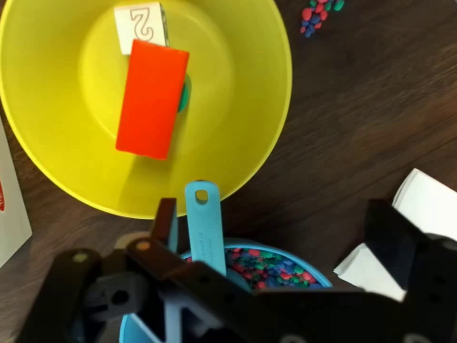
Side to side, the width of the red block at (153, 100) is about 1 inch.
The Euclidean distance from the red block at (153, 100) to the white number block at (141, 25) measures 3 inches.
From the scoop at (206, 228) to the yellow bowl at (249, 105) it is 4 inches.
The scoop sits 9 inches from the camera.
